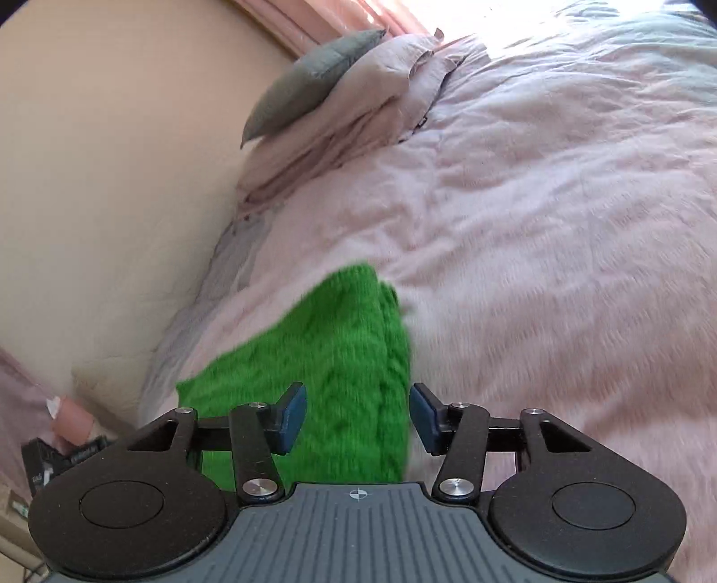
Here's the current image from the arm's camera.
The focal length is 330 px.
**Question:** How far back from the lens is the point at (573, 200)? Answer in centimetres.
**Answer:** The point at (573, 200) sits about 21.7 cm away.

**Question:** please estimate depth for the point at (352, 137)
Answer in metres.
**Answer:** Looks like 0.695 m.

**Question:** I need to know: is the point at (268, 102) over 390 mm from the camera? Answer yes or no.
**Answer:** Yes.

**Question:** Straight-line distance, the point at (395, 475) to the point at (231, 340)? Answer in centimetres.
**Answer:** The distance is about 43.3 cm.

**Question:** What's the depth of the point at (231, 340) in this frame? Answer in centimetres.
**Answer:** Depth: 53.2 cm.

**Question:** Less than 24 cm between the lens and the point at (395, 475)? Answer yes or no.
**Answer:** Yes.

